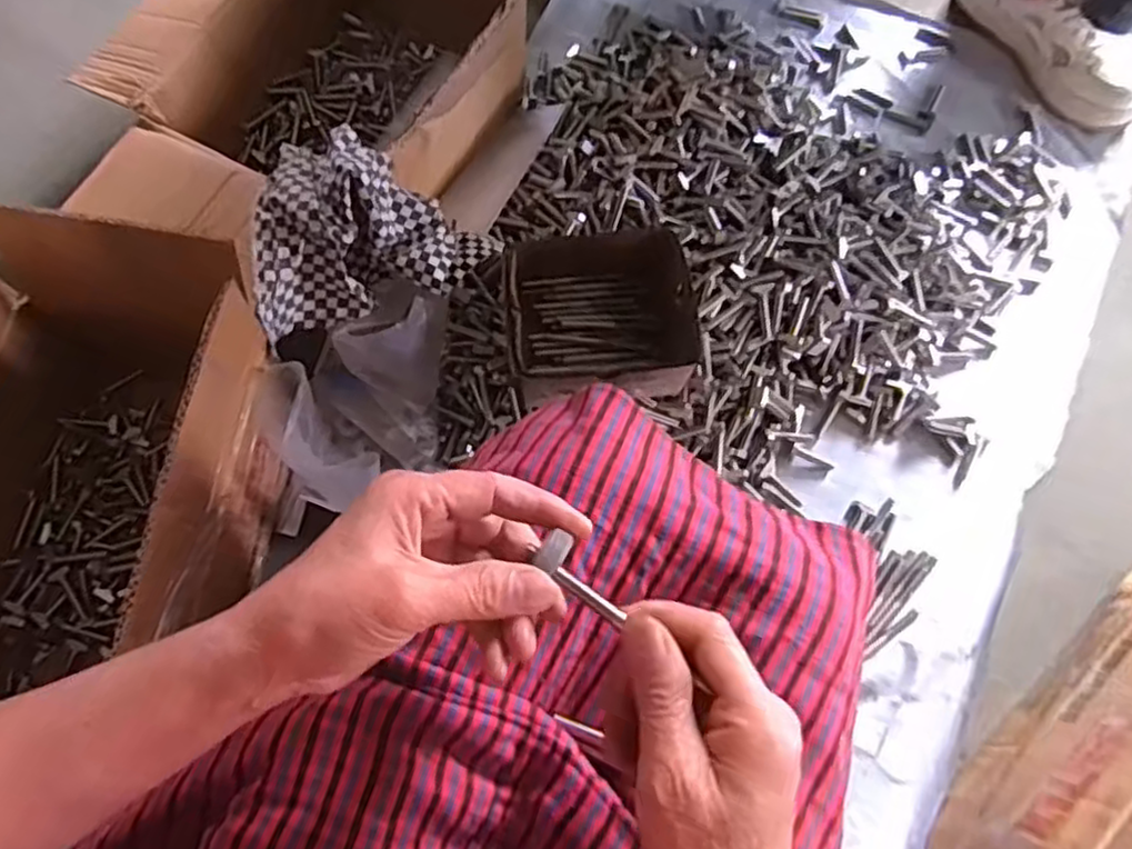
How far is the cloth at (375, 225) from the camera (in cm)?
65.6
